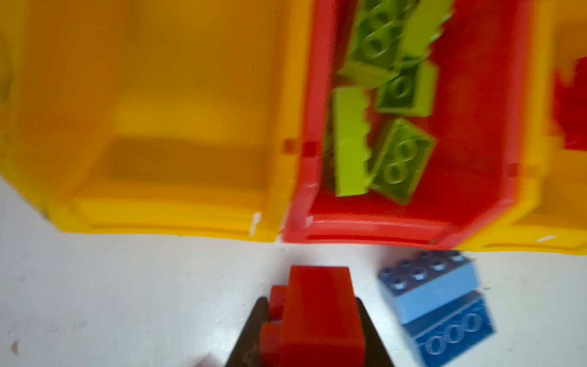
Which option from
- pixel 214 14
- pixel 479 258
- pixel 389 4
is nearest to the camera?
pixel 389 4

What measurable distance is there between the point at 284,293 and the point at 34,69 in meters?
0.13

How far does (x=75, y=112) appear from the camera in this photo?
0.15 m

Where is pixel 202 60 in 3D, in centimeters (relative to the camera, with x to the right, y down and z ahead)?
(-6.0, -7.8, 19.2)

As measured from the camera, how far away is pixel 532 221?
0.657 ft

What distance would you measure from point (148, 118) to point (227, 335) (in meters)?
0.15

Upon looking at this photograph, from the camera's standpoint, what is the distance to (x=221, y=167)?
0.669 ft

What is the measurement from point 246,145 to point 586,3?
0.816 feet

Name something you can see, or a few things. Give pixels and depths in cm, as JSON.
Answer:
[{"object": "red brick", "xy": [315, 328], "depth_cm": 7.1}]

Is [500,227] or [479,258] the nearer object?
[500,227]

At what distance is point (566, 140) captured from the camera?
0.677 feet

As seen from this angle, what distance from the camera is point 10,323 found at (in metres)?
0.20

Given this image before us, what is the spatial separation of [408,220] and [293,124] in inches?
3.92

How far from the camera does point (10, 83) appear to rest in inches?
4.55

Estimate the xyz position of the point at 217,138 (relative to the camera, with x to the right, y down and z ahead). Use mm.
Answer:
(-51, -30, 201)

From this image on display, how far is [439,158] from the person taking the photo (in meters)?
0.20

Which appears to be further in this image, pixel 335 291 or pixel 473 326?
pixel 473 326

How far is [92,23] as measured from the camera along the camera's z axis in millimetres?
152
